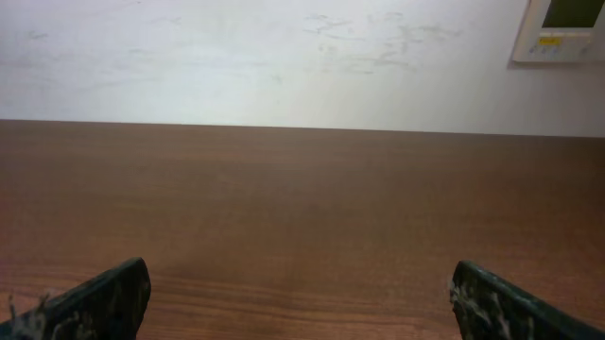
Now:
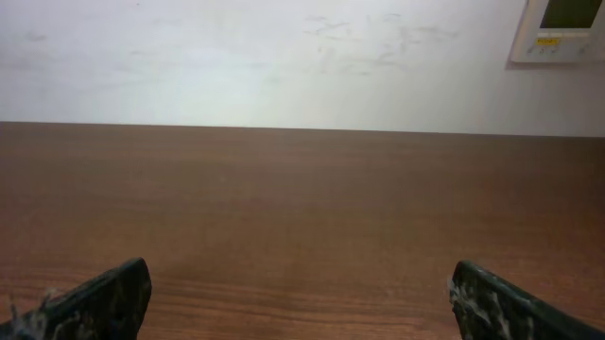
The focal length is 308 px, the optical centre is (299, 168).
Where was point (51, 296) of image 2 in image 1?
[50, 295]
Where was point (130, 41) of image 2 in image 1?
[131, 38]
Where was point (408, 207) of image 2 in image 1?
[409, 206]
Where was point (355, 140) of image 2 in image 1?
[356, 139]
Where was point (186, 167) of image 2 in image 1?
[187, 166]
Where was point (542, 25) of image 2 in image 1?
[544, 25]
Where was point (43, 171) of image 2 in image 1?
[43, 169]
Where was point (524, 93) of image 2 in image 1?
[525, 93]
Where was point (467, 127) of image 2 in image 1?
[468, 127]
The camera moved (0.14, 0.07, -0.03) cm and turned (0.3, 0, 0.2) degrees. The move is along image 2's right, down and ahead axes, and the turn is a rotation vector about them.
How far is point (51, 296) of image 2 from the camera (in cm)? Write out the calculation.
Same point in image 1: (50, 295)
Lens distortion: small
Corrected for the turn = (50, 295) rotated by (-0.3, 0, -0.2) degrees = (50, 298)
Parallax in y = 298 - 296 = 2 px, too small to triangulate
Depth by eye ≈ 28.6 cm
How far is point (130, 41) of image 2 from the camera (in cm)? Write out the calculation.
Same point in image 1: (131, 38)
Lens distortion: small
Corrected for the turn = (131, 38) rotated by (-0.3, 0, -0.2) degrees = (131, 40)
Parallax in x = 131 - 130 = 1 px, too small to triangulate
Depth by eye ≈ 56.7 cm
